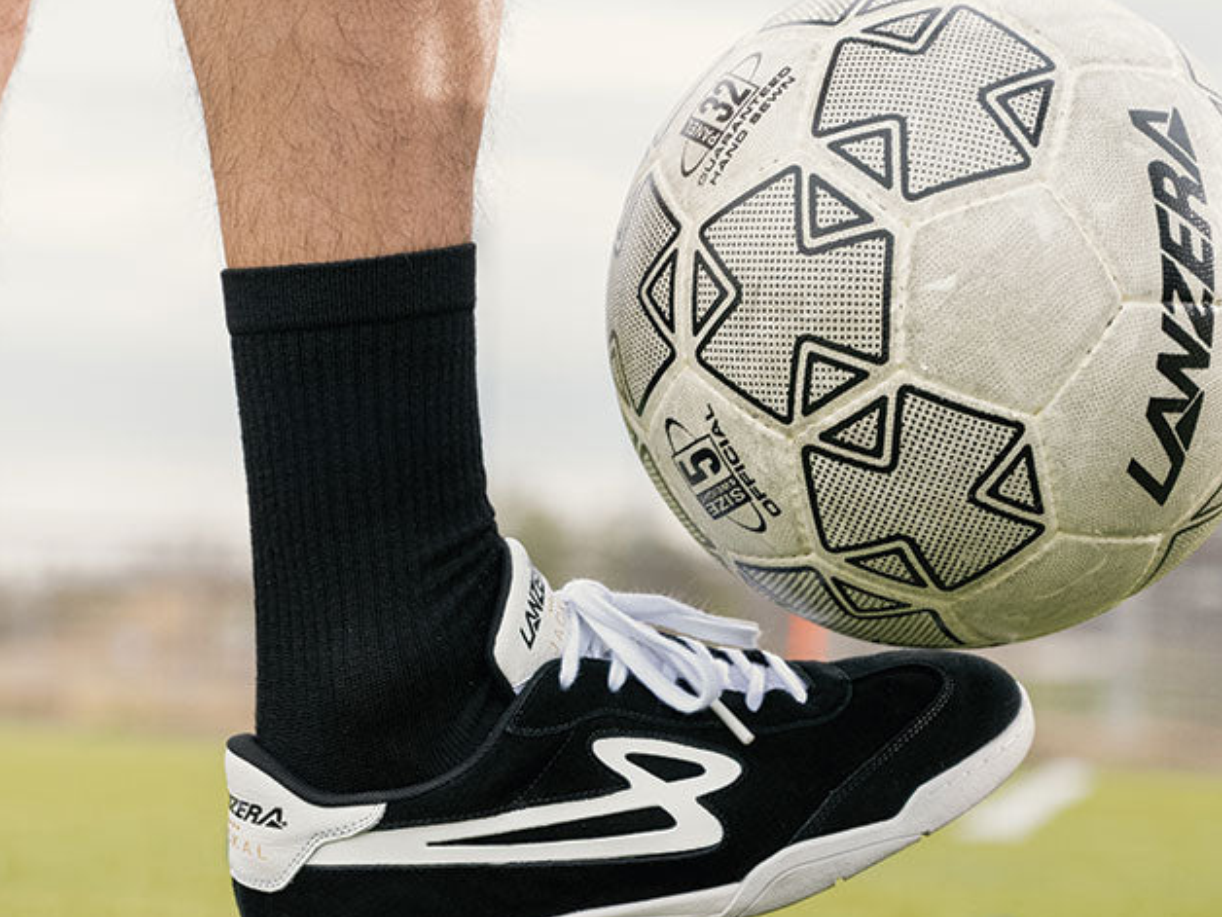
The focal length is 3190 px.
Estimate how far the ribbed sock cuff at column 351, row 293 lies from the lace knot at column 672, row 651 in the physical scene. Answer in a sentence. distance from the lace knot at column 672, row 651 to the ribbed sock cuff at column 351, row 293 is roughly 17.3 centimeters
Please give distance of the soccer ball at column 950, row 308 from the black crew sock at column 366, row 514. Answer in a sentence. In the real scene, the soccer ball at column 950, row 308 and the black crew sock at column 366, row 514 are separated by 21.1 centimeters, point to point.
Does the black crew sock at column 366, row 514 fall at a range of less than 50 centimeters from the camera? no
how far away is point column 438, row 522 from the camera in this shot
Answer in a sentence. The distance between the lens and point column 438, row 522 is 106.3 centimeters.
